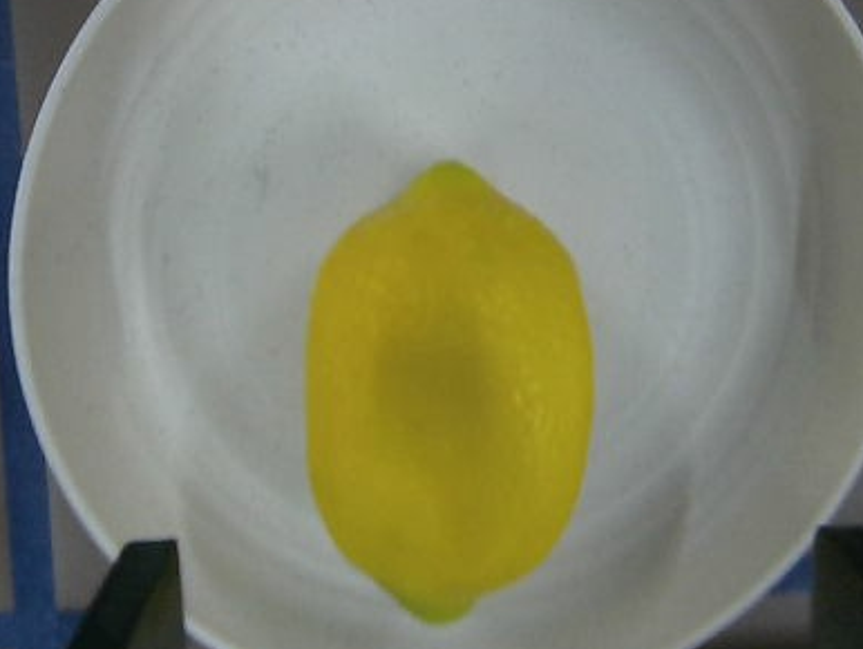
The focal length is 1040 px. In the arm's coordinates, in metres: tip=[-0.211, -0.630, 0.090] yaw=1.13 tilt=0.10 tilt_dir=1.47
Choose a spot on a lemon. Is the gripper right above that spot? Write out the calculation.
Lemon: at (450, 397)
Where the gripper would land: (462, 485)
Error right in the image ≈ -0.001 m
Error up in the image ≈ 0.017 m
Image right, in the arm's axes = (cos(yaw), sin(yaw)) = (cos(1.13), sin(1.13)) = (0.427, 0.904)
Image up, in the arm's axes = (-sin(yaw), cos(yaw)) = (-0.904, 0.427)
Move = error right * image right + error up * image up = -0.001 * (0.427, 0.904) + 0.017 * (-0.904, 0.427) = (-0.016, 0.006) m
Target = tip + move = (-0.211, -0.630) + (-0.016, 0.006) = (-0.227, -0.624) m
Distance to move = sqrt((-0.016)^2 + 0.006^2) = 0.017 m
Lined up (within 0.02 m)? 0.017 < 0.02, so yes
